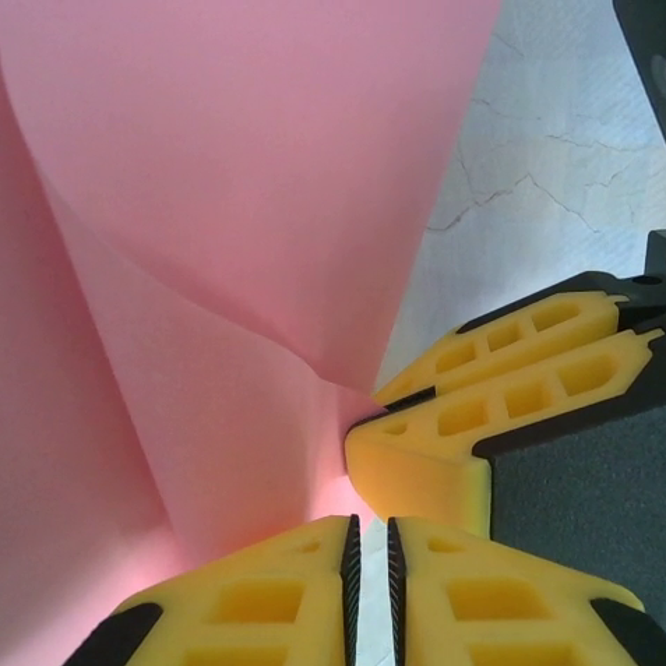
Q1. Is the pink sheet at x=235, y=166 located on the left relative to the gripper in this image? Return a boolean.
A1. true

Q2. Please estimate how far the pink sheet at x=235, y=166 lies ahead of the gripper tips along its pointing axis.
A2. roughly 2.6 centimetres

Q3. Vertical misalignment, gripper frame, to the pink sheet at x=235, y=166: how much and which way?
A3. up 5.8 centimetres

